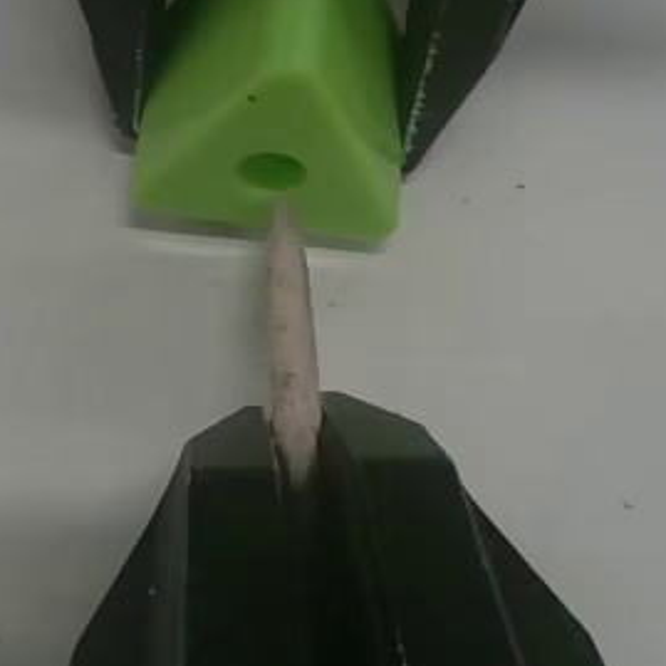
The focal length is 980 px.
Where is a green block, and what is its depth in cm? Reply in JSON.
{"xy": [271, 100], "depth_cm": 9.5}
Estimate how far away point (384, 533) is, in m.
0.07
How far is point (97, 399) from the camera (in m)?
0.11
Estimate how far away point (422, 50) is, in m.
0.10
